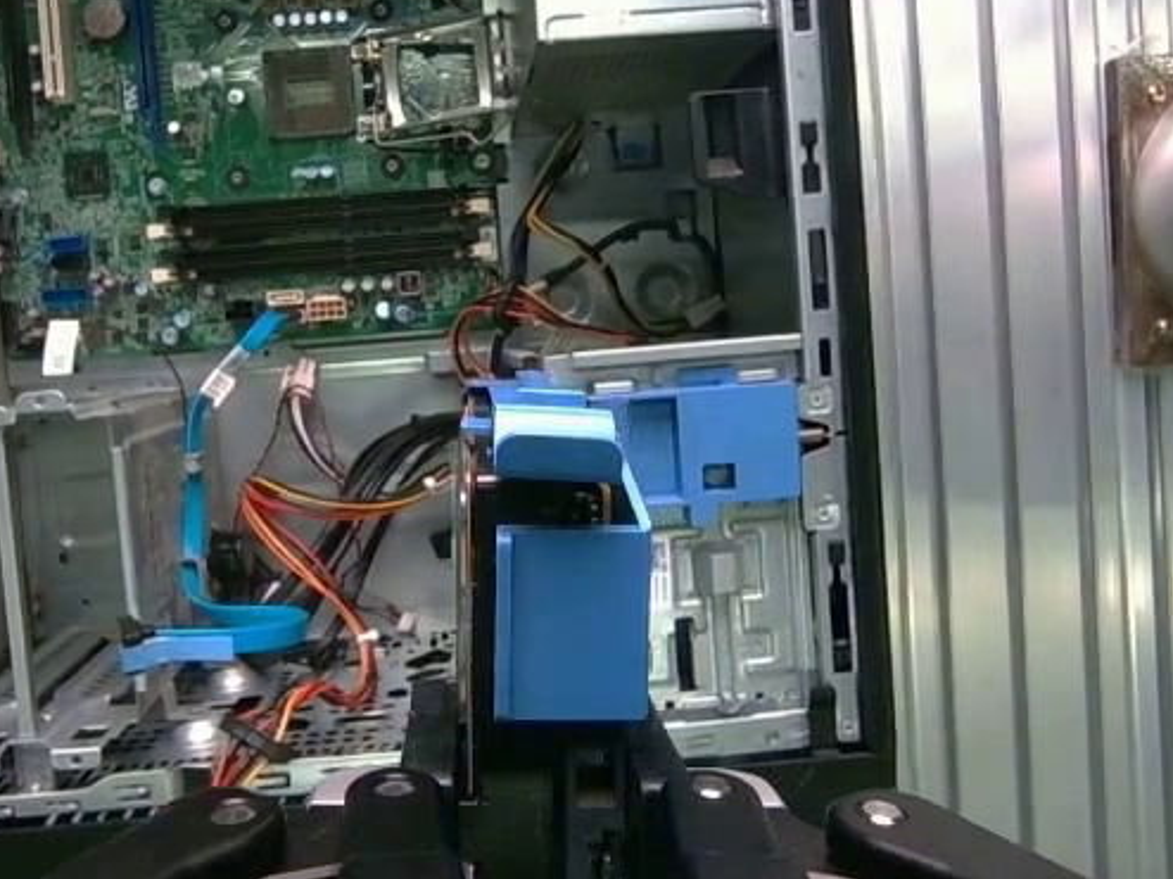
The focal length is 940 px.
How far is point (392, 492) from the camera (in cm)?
42.2
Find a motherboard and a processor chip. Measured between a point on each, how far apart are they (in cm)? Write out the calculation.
Motherboard: pixel (184, 15), depth: about 44.8 cm
Processor chip: pixel (312, 100), depth: about 44.9 cm
Difference in the image plane: about 7.4 cm
Depth difference = 44.9 - 44.8 = 0.1 cm
Distance = sqrt(difference in the image plane^2 + depth difference^2) = sqrt(7.4^2 + 0.1^2) = 7.4 cm
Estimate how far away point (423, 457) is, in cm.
43.1
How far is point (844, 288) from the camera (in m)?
0.306
